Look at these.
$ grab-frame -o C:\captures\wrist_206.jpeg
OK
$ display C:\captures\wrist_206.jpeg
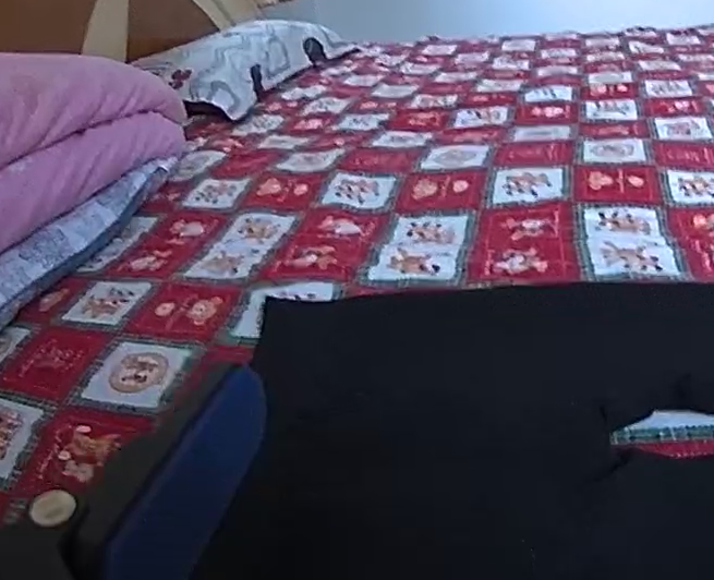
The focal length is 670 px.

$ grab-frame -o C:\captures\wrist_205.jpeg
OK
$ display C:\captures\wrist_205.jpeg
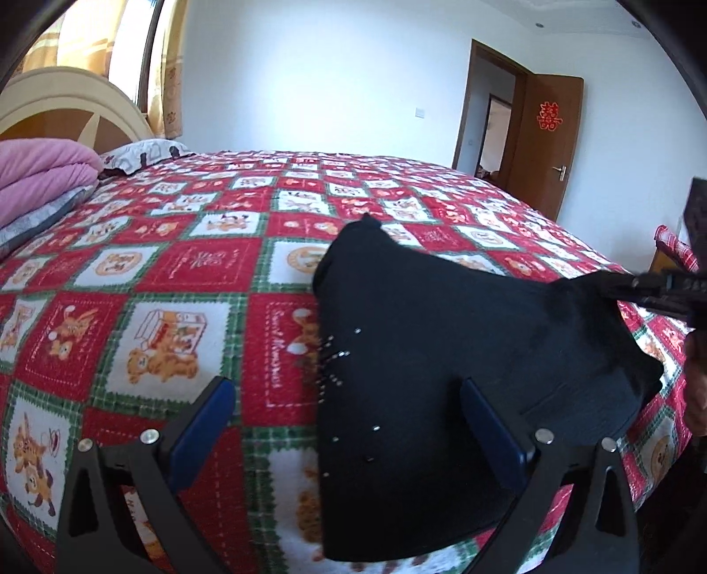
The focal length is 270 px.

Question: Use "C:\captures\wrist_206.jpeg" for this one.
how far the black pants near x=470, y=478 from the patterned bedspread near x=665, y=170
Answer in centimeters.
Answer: Roughly 50.4 centimeters.

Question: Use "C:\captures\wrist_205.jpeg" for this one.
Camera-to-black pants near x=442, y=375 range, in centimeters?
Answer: Somewhere near 11.5 centimeters.

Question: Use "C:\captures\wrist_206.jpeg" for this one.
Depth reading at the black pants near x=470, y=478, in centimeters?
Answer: Around 36.1 centimeters.

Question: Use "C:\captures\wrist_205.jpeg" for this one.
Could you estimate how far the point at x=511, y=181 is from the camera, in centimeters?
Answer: The depth is 240.2 centimeters.

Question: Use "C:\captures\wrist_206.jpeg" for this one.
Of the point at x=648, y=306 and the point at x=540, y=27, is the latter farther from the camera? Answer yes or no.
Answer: yes

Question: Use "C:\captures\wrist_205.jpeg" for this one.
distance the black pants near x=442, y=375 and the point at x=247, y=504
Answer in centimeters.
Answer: 10.3 centimeters or so.

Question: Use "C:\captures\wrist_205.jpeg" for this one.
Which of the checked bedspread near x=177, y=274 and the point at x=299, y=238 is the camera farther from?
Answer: I'd go with the point at x=299, y=238.

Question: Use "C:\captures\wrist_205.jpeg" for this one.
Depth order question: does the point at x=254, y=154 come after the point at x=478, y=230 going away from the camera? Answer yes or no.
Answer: yes

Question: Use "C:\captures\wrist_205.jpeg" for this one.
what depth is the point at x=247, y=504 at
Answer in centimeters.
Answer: I'd say 8.2 centimeters.

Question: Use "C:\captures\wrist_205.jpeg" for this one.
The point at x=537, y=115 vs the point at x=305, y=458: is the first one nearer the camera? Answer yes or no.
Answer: no

